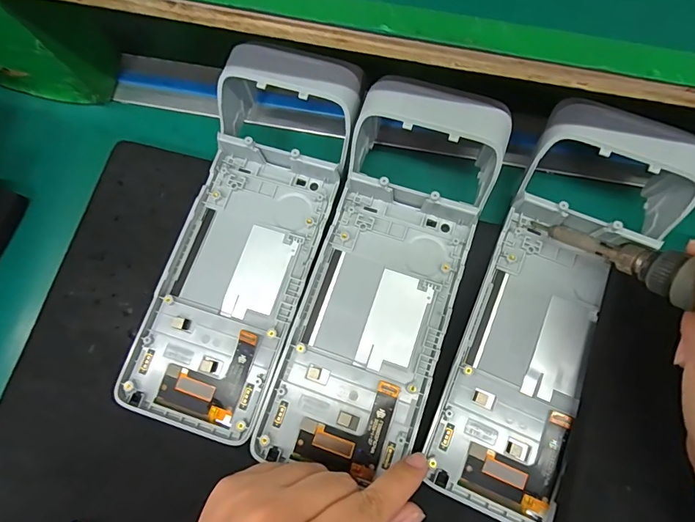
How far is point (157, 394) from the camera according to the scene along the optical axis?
8.84 inches

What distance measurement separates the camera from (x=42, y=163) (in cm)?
28.0

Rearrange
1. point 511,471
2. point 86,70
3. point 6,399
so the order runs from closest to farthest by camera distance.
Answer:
point 511,471, point 6,399, point 86,70

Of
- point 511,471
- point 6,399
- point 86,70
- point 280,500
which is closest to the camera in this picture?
point 280,500

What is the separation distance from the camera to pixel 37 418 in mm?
227

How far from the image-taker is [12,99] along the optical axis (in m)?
0.30

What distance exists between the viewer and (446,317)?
8.97 inches

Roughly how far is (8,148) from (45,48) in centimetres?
7.6

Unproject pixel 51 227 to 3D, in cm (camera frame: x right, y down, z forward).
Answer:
(-20.4, -2.3, 28.6)

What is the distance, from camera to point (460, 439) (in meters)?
0.22

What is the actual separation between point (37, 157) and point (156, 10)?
0.514 ft

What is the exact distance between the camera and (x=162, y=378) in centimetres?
22.8

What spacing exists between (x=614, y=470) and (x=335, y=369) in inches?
5.63

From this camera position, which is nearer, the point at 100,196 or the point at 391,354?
the point at 391,354

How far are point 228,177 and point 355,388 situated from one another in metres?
0.15

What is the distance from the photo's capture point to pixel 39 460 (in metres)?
0.22

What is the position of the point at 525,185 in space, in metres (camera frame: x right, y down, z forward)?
(0.102, -0.044, 0.239)

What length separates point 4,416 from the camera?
0.23 meters

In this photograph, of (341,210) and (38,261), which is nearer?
(341,210)

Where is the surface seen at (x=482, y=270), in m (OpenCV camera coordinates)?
(0.077, 0.005, 0.237)

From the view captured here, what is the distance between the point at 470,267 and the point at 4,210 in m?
0.29

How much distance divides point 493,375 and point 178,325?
0.577 ft
